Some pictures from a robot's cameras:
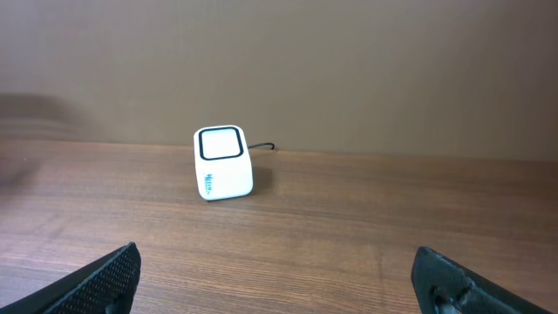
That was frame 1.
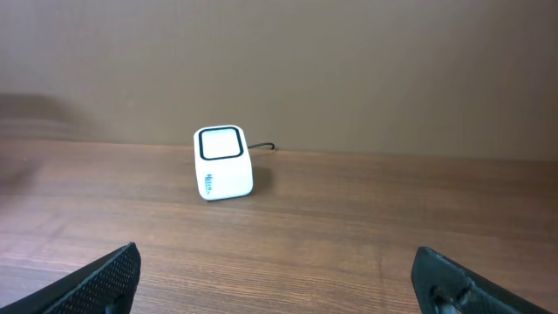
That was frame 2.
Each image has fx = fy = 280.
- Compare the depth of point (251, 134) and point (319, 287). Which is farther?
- Point (251, 134).
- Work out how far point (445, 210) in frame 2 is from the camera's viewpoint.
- 0.437 m.
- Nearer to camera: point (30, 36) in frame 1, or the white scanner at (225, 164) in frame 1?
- The white scanner at (225, 164) in frame 1.
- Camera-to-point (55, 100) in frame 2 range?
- 0.693 m.
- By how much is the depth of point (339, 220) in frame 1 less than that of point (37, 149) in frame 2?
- 0.267 m.
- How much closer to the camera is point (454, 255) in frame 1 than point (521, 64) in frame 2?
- 0.153 m.
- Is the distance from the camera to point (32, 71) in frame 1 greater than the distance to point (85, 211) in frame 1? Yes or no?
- Yes.
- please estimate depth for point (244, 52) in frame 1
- 0.574 m.
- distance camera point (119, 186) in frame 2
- 0.526 m.
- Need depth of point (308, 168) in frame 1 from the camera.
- 0.572 m.
